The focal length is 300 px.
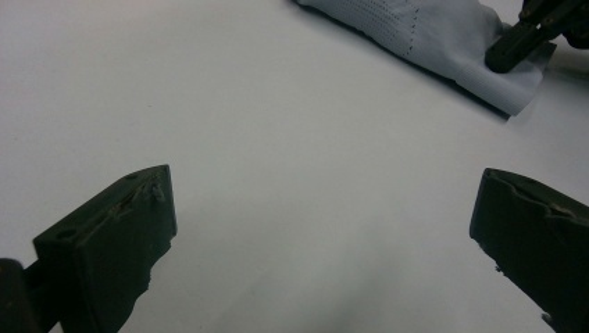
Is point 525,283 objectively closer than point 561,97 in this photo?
Yes

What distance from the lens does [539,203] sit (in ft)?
0.220

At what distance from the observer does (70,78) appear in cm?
20.8

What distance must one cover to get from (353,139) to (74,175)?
0.165 m

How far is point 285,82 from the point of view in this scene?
0.786 feet

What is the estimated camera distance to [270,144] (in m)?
0.192

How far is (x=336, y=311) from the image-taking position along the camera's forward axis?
13.1 cm

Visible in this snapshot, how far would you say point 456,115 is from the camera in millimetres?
241

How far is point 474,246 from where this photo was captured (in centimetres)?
16.2

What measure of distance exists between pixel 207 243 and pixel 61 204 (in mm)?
74

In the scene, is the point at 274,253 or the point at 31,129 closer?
the point at 274,253

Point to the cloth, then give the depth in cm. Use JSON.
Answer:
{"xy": [429, 35], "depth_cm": 26.7}

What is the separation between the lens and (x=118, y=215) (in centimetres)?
6.4

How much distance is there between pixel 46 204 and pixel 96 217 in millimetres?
117

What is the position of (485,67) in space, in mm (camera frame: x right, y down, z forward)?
(161, -84, 253)

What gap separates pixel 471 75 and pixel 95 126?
28.5 centimetres

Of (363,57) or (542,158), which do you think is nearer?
(542,158)

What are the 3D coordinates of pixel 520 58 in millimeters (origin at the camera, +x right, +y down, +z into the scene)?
(187, -90, 248)
